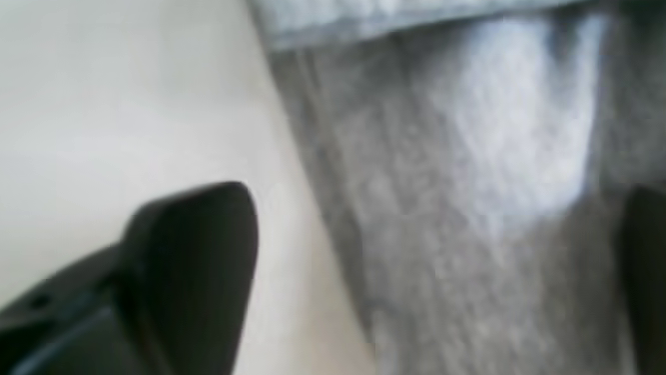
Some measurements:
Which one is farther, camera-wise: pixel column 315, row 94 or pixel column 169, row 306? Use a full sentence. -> Of pixel column 315, row 94 and pixel column 169, row 306, the one with the larger depth is pixel column 315, row 94.
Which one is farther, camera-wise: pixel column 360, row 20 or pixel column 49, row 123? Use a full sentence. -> Of pixel column 360, row 20 and pixel column 49, row 123, the one with the larger depth is pixel column 49, row 123.
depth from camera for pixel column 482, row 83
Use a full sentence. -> Pixel column 482, row 83 has a depth from the camera of 10.9cm.
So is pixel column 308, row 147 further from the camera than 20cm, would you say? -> no
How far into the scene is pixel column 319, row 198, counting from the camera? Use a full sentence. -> Pixel column 319, row 198 lies at roughly 12.3cm from the camera.
